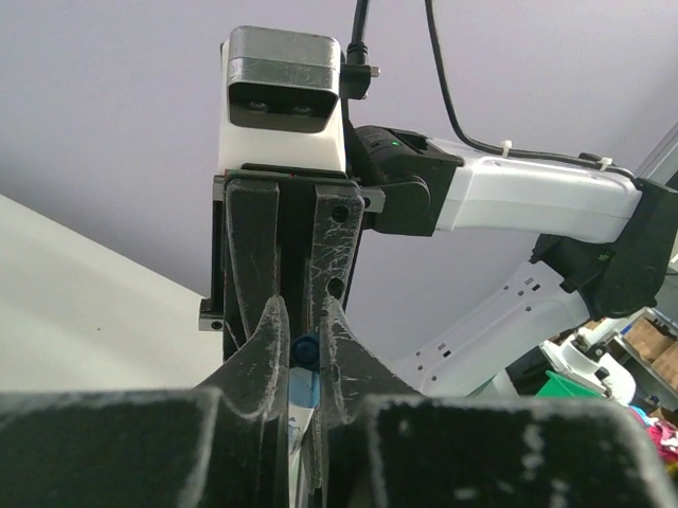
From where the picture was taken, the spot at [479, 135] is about 0.683 m away.
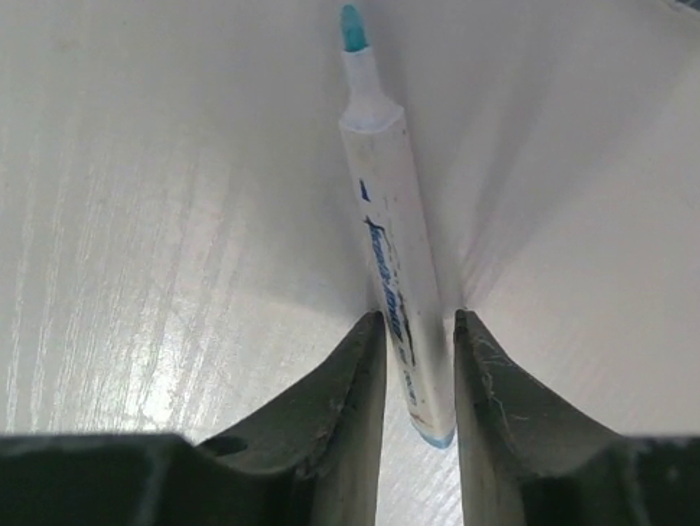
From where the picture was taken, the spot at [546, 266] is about 0.146 m away.
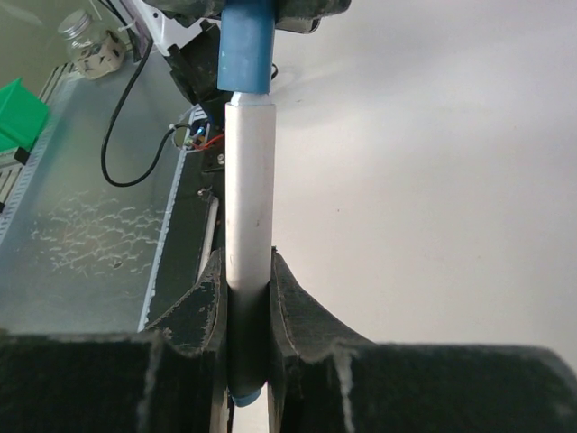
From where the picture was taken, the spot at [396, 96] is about 0.503 m away.
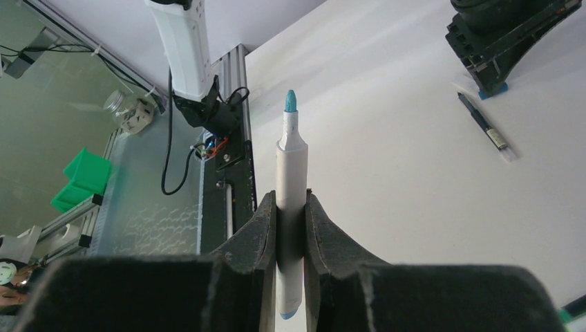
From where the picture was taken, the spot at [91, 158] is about 0.841 m away.
